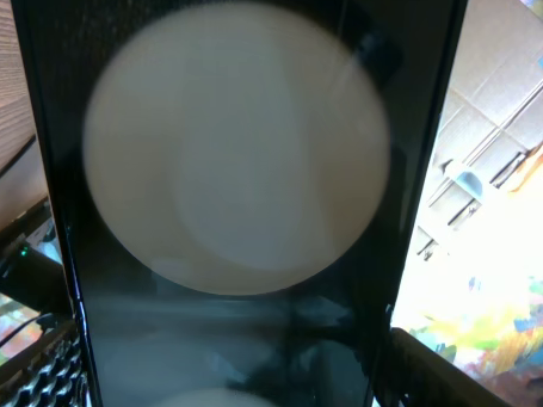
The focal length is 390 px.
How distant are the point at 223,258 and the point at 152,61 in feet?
0.130

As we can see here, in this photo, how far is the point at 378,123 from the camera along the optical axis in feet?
0.232

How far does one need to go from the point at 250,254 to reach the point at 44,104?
0.156ft

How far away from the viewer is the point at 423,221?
109.5 centimetres

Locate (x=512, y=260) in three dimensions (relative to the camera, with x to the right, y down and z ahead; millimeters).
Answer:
(684, 164, 1159)

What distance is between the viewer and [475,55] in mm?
919

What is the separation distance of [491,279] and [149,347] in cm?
130.1

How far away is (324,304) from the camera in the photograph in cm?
8.4

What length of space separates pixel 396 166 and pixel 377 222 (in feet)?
0.038

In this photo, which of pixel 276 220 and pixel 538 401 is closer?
pixel 276 220

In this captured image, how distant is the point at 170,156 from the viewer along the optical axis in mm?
71

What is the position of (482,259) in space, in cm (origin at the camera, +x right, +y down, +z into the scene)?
(59.9, 16.0, 115.4)

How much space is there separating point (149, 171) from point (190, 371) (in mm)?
49

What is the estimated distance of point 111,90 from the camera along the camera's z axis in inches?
2.59

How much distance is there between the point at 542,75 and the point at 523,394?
1.068 meters

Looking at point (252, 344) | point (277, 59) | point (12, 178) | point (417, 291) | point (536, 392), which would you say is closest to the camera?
point (277, 59)

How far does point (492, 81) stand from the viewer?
3.097 ft

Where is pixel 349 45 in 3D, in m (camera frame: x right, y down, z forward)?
(0.013, -0.026, 0.066)

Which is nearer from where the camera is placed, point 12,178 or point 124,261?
point 124,261

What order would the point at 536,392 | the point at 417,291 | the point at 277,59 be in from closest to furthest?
the point at 277,59
the point at 417,291
the point at 536,392

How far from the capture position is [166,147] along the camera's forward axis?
7.0cm

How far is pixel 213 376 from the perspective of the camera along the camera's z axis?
91 millimetres

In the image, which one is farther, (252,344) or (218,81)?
(252,344)
